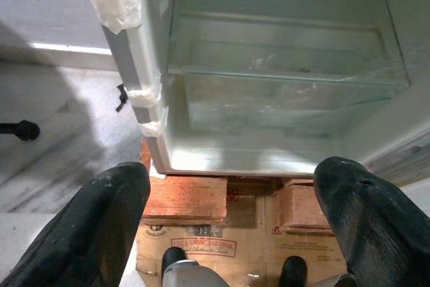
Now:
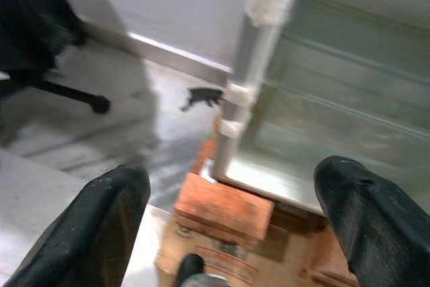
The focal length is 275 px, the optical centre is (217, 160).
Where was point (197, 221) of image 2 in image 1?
[162, 217]
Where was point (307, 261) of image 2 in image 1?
[277, 218]
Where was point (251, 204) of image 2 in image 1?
[206, 186]
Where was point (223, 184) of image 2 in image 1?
[174, 176]
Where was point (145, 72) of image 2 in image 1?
[64, 81]
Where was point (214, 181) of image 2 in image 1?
[164, 176]
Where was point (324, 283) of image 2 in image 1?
[297, 233]
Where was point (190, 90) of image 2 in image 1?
[119, 87]
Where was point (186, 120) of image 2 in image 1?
[125, 119]
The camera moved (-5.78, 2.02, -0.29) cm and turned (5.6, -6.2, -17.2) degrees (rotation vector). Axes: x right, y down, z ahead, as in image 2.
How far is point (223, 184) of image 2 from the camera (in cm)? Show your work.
Match in image 1: (174, 176)
Lens distortion: small
Corrected for the turn = (174, 176) rotated by (-5.6, 6.2, 17.2) degrees = (197, 193)
Shift in x = 197 - 223 = -26 px
Pixels from centre = 197 - 217 = -20 px
Depth = (focal length · move right - pixels from centre · move ahead) / shift = (275 · (-5.78) - (-20) · (-0.29)) / (-26) = (-1589.5 - 5.8) / (-26) = -1595.3 / (-26) = 61.4 cm
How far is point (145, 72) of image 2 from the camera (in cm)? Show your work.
Match in image 1: (64, 81)
Lens distortion: small
Corrected for the turn = (64, 81) rotated by (-5.6, 6.2, 17.2) degrees = (128, 78)
Shift in x = 128 - 145 = -17 px
Pixels from centre = 128 - 217 = -89 px
Depth = (focal length · move right - pixels from centre · move ahead) / shift = (275 · (-5.78) - (-89) · (-0.29)) / (-17) = (-1589.5 - 25.81) / (-17) = -1615.31 / (-17) = 95.0 cm
